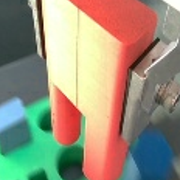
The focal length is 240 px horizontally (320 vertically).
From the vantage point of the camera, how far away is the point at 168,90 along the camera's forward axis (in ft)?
0.37

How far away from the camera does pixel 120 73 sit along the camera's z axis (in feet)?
0.36

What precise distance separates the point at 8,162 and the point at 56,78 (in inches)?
10.17

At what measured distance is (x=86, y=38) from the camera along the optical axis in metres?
0.12

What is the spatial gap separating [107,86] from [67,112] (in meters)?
0.06

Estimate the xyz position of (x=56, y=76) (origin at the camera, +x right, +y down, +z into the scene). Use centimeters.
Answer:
(-2.1, -0.6, 15.1)

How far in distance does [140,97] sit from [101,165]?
56mm

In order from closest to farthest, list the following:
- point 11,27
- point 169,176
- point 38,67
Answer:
point 169,176, point 11,27, point 38,67

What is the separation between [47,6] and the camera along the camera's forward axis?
130mm

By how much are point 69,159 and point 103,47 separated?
32.2cm

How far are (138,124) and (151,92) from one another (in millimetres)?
19

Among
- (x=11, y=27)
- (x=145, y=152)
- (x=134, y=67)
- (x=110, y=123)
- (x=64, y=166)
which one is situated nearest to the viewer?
(x=134, y=67)

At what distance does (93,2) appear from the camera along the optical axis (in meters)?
0.12

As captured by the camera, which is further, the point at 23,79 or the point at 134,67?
the point at 23,79

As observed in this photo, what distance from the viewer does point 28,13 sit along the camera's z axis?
1.662ft

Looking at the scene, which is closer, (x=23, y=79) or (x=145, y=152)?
(x=145, y=152)

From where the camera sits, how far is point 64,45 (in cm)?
13.2

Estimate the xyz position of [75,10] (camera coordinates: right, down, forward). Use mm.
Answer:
(-7, -27, 114)

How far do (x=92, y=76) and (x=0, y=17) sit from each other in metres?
0.41

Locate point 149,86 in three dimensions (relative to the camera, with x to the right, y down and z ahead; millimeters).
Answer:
(25, -1, 105)

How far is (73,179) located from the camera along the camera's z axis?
0.41 meters

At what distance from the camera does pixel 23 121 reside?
0.35 m
